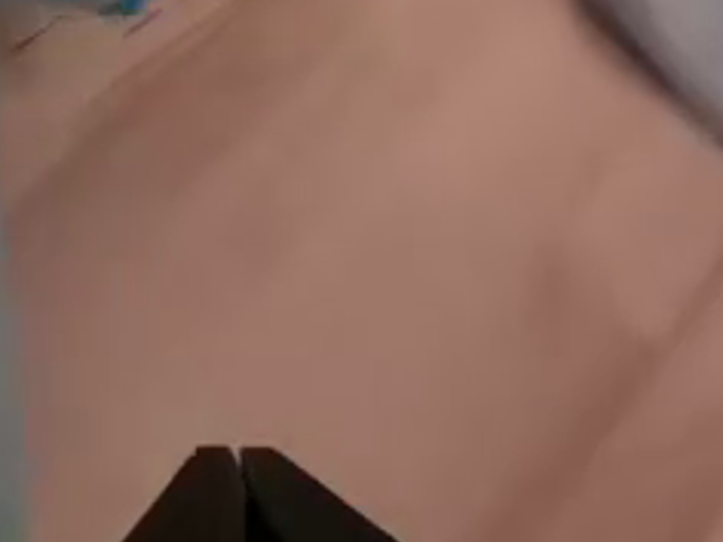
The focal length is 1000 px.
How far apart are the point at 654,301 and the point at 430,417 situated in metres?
0.081

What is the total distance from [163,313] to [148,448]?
2.7 cm

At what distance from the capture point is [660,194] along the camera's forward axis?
287 mm

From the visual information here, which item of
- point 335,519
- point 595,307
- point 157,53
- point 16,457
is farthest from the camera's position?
point 595,307

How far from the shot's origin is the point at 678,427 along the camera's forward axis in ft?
0.930

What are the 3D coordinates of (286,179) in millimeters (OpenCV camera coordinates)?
(-17, -20, 215)

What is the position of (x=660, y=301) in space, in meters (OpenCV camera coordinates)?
(0.077, 0.009, 0.283)

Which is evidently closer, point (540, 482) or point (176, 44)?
point (176, 44)

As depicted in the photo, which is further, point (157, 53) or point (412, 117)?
point (412, 117)

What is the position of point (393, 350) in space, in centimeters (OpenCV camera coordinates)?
(0.6, 1.8, 22.9)

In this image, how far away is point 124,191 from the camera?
192 millimetres

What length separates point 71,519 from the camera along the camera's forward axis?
17.8cm

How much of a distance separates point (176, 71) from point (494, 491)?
0.122m

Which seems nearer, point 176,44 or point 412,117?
point 176,44

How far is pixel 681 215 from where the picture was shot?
291 millimetres

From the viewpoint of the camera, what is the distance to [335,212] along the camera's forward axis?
22.2cm

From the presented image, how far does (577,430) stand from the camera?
0.857ft

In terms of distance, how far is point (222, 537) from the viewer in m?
0.080

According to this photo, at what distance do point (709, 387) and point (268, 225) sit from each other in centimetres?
14.5

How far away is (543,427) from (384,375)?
5.0 centimetres

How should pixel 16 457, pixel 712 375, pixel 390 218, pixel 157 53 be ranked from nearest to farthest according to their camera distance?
pixel 16 457 < pixel 157 53 < pixel 390 218 < pixel 712 375

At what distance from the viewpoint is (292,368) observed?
8.33 inches
